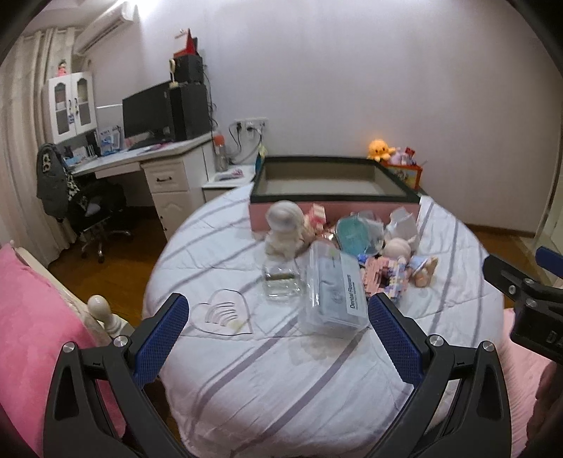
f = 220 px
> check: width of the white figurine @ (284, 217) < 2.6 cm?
Nope
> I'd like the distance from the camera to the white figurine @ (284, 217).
0.274 m
